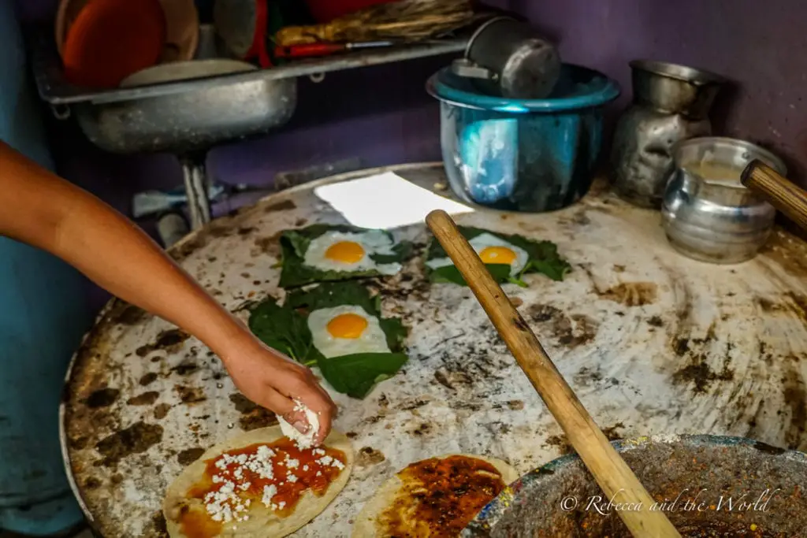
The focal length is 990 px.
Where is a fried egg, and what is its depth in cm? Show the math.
Location: (492, 254)
Edges: (426, 261), (527, 254)
Span in pixels = sqrt((527 - 426)^2 + (261 - 254)^2) = 101 px
Physical span: about 13.9 cm
Distance = focal length * physical span / span in pixels = 990 * 13.9 / 101 = 136.2 cm
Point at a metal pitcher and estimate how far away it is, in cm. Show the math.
Location: (660, 127)
Edges: (626, 199), (686, 67)
Span in pixels = sqrt((686 - 626)^2 + (199 - 67)^2) = 145 px
Physical span: about 21.1 cm
Distance = focal length * physical span / span in pixels = 990 * 21.1 / 145 = 144.1 cm
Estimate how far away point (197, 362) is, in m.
1.19
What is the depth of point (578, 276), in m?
1.33
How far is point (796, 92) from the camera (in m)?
1.35
